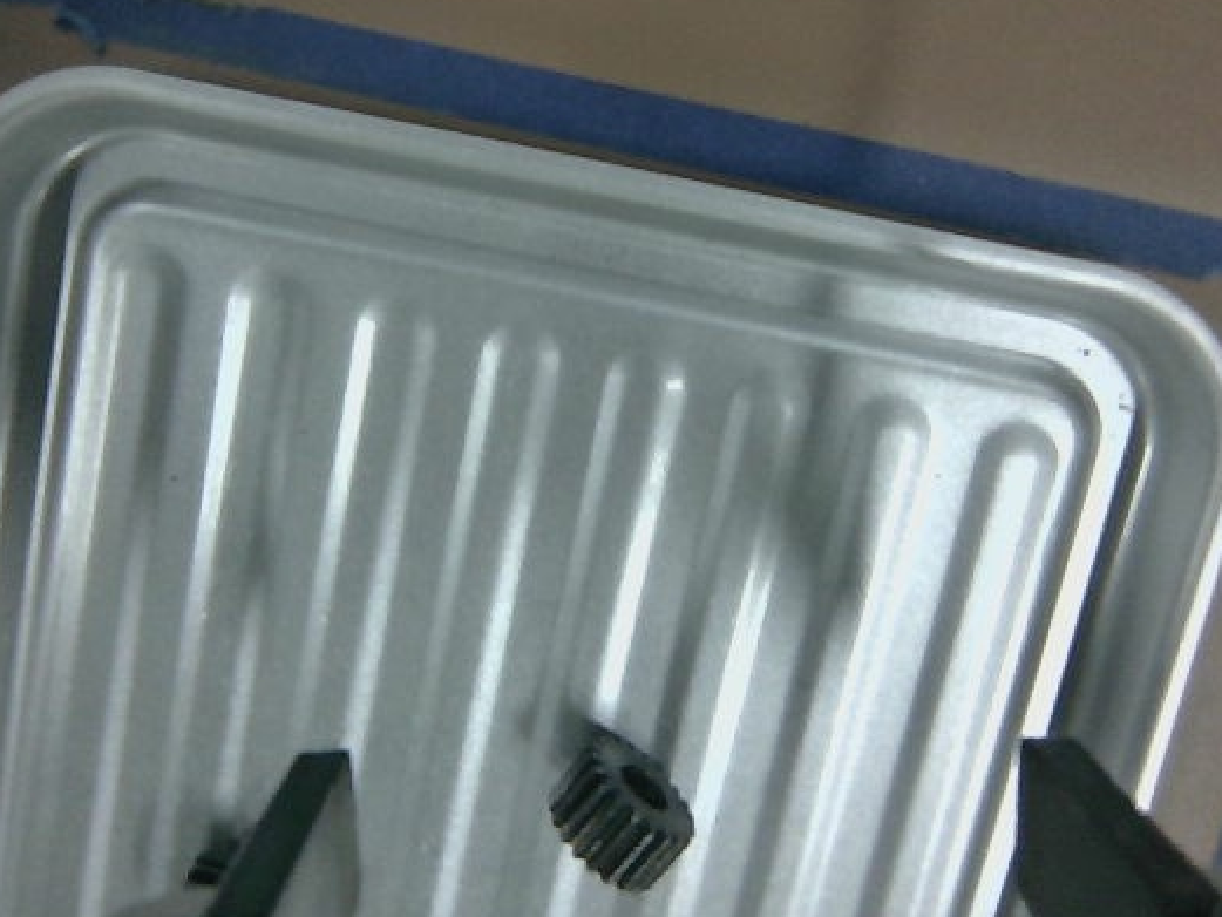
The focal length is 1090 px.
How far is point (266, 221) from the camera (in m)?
0.17
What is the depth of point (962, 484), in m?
0.18
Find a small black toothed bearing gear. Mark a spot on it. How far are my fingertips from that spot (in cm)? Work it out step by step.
Where the fingertips would meet: at (678, 770), depth ≈ 16.0 cm
Small black toothed bearing gear: at (622, 817), depth ≈ 16.7 cm
Forward = object depth - fingertip depth = 16.7 - 16.0 = 0.7 cm
Right of the fingertips ≈ -0.8 cm
Down from the fingertips ≈ 1.0 cm
Distance = sqrt(forward^2 + right^2 + down^2) = sqrt(0.7^2 + (-0.8)^2 + 1.0^2) = 1.5 cm
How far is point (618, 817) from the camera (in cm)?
16.7
